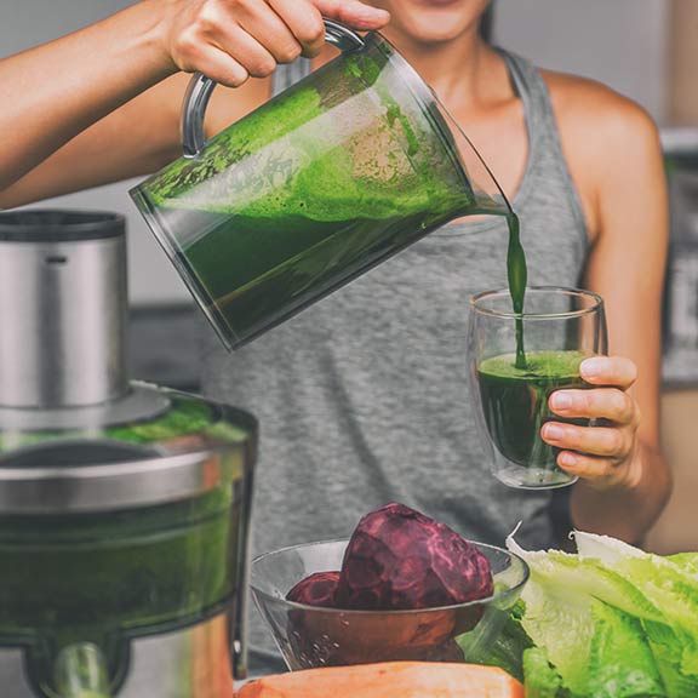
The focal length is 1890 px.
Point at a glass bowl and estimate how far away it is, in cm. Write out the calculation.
Position in the image: (377, 627)
Edge pixels: (258, 607), (505, 619)
Apparent size = sqrt((505 - 258)^2 + (619 - 607)^2) = 247 px
True size ≈ 12.7 cm
Distance = focal length * true size / apparent size = 1890 * 12.7 / 247 = 97.2 cm
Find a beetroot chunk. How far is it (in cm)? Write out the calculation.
Position in the image: (410, 564)
Edge pixels: (343, 561), (490, 568)
Apparent size = sqrt((490 - 343)^2 + (568 - 561)^2) = 147 px
True size ≈ 7.5 cm
Distance = focal length * true size / apparent size = 1890 * 7.5 / 147 = 96.4 cm
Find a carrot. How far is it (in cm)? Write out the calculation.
Position in the image: (388, 681)
Edge pixels: (240, 691), (516, 681)
Apparent size = sqrt((516 - 240)^2 + (691 - 681)^2) = 276 px
True size ≈ 13.8 cm
Distance = focal length * true size / apparent size = 1890 * 13.8 / 276 = 94.5 cm
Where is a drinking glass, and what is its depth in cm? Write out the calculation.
Position in the image: (533, 381)
Edge pixels: (509, 485), (545, 286)
Apparent size = sqrt((545 - 509)^2 + (485 - 286)^2) = 202 px
True size ≈ 12.4 cm
Distance = focal length * true size / apparent size = 1890 * 12.4 / 202 = 116.0 cm
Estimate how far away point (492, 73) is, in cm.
170.9
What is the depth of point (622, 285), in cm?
165.0
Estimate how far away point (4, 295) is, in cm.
85.0
